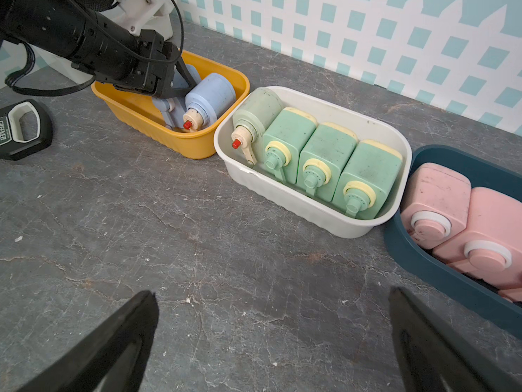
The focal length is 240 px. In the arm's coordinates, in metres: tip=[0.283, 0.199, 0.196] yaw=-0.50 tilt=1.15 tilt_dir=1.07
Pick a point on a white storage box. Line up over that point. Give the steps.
White storage box: at (347, 227)
Where the gripper would land: (268, 353)
Error right in the image ≈ 0.088 m
Error up in the image ≈ 0.107 m
Image right, in the arm's axes = (cos(yaw), sin(yaw)) = (cos(-0.50), sin(-0.50)) = (0.878, -0.479)
Image up, in the arm's axes = (-sin(yaw), cos(yaw)) = (0.479, 0.878)
Move = error right * image right + error up * image up = 0.088 * (0.878, -0.479) + 0.107 * (0.479, 0.878) = (0.129, 0.052) m
New position = tip + move = (0.283, 0.199) + (0.129, 0.052) = (0.412, 0.251) m
Length of the move = sqrt(0.129^2 + 0.052^2) = 0.139 m
Already lined up (within 0.02 m)? 0.139 >= 0.02, so no
